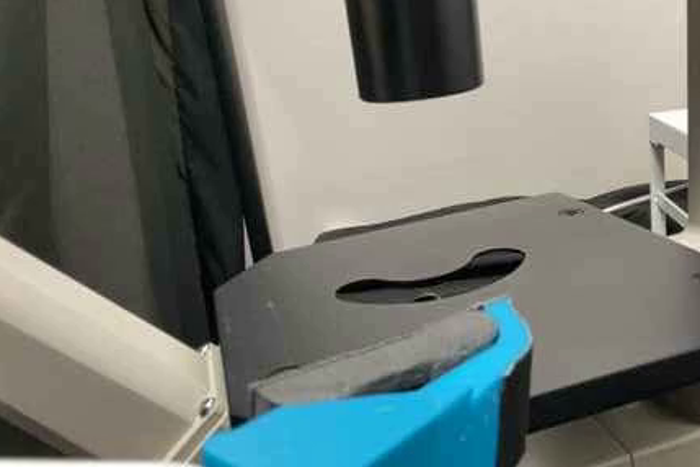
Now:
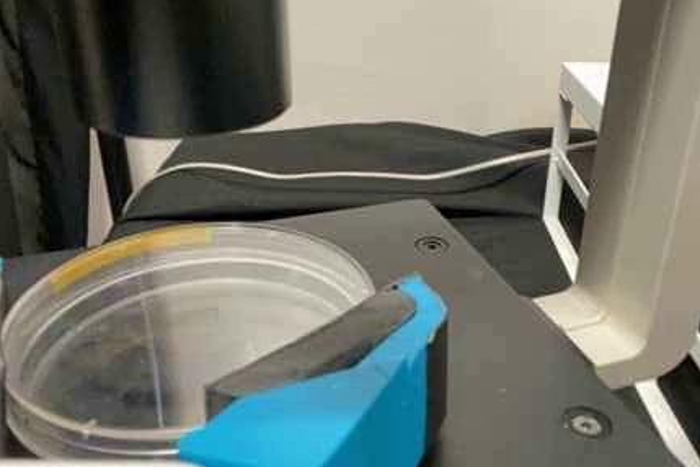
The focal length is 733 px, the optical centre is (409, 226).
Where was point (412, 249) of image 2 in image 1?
[556, 214]
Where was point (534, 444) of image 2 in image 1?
[674, 292]
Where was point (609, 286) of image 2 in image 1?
out of view
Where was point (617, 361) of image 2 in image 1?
out of view
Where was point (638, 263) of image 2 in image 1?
out of view
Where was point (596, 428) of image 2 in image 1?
out of view
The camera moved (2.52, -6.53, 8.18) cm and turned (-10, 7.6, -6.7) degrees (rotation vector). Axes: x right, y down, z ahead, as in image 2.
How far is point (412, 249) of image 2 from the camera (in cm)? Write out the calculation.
Match in image 1: (556, 214)
Lens distortion: small
Without the rotation = (556, 214) rotated by (10, -7.6, 6.7) degrees = (466, 98)
Parallax in y = 98 - 249 = -151 px
Pixels from centre = 98 - 226 = -128 px
Depth = (focal length * move down - pixels from centre * move ahead) / parallax = (733 * (-6.53) - (-128) * 8.18) / (-151) = (-4786.49 - (-1047.04)) / (-151) = -3739.45 / (-151) = 24.8 cm
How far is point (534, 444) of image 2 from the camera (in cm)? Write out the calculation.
Match in image 1: (674, 292)
Lens distortion: small
Without the rotation = (674, 292) rotated by (10, -7.6, 6.7) degrees = (566, 188)
Parallax in y = 188 - 444 = -256 px
Pixels from centre = 188 - 226 = -38 px
Depth = (focal length * move down - pixels from centre * move ahead) / parallax = (733 * (-6.53) - (-38) * 8.18) / (-256) = (-4786.49 - (-310.84)) / (-256) = -4475.65 / (-256) = 17.5 cm
